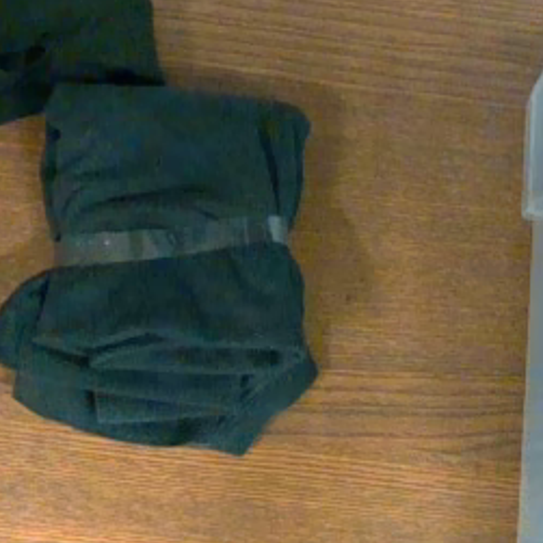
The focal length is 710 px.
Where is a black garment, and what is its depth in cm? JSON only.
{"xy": [150, 342], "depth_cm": 28.7}
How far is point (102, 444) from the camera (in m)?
0.322
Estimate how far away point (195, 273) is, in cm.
29.0
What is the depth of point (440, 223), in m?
0.335
